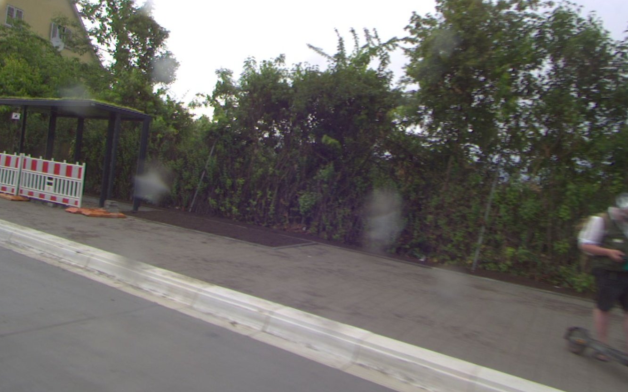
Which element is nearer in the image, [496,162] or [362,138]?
[496,162]

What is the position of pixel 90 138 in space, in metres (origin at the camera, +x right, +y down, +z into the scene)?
(-7.27, -1.79, 14.78)

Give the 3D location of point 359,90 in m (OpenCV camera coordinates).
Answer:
(1.07, -2.42, 11.02)

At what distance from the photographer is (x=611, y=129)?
9505 mm

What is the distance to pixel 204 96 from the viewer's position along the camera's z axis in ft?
49.9

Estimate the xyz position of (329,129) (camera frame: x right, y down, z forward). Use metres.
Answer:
(0.41, -1.77, 12.77)

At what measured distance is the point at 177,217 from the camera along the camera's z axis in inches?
440

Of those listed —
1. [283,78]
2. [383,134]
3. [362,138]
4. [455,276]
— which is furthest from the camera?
[283,78]

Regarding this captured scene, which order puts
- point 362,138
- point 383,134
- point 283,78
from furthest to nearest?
1. point 283,78
2. point 362,138
3. point 383,134

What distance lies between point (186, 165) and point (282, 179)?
3.65 meters

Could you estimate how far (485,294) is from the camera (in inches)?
282

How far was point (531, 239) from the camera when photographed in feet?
29.3

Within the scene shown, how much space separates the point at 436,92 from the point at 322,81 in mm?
2862

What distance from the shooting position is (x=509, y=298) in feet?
23.6

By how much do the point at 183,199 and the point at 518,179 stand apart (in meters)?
8.76

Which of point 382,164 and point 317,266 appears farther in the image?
point 382,164

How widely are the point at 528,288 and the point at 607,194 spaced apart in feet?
8.13

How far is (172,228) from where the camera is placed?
9.83m

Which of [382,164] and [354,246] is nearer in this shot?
[354,246]

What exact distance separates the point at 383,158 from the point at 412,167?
883mm

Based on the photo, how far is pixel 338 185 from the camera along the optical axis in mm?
11889

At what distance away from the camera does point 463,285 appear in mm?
7763

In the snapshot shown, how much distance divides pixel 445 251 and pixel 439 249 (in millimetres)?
175
